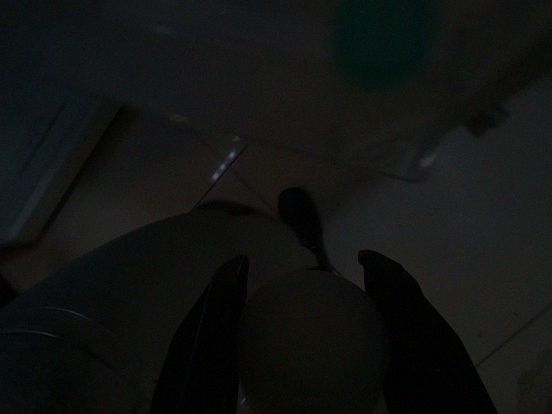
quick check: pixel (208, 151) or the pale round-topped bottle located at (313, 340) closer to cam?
pale round-topped bottle located at (313, 340)
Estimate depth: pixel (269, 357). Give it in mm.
75
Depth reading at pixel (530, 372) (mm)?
541
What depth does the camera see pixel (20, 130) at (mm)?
580
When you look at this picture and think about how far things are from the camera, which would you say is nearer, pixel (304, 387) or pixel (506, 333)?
pixel (304, 387)
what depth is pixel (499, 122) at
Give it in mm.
533
